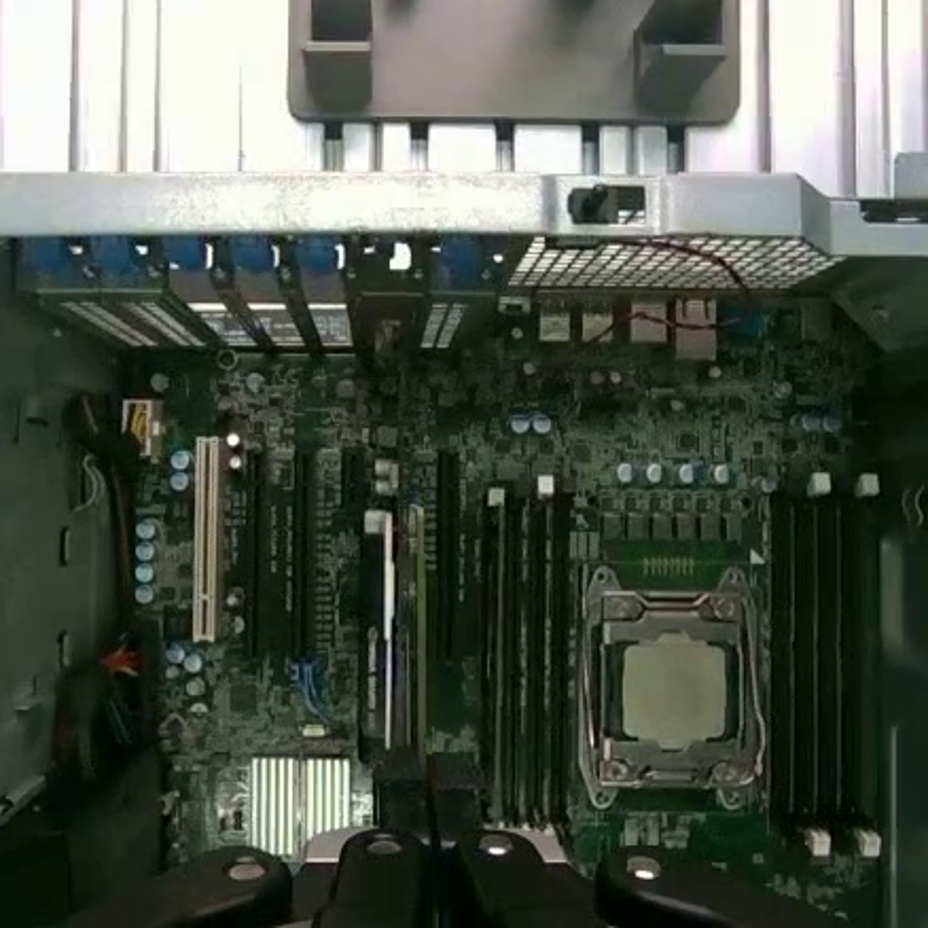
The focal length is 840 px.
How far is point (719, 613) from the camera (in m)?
0.355
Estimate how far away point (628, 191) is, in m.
0.216
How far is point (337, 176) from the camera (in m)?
0.216
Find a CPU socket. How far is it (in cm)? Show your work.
Location: (672, 719)
Opposite edges: (665, 591), (674, 786)
Size in pixels = sqrt((674 - 665)^2 + (786 - 591)^2) = 195 px
Real size ≈ 8.2 cm
Depth = focal length * real size / size in pixels = 840 * 8.2 / 195 = 35.3 cm
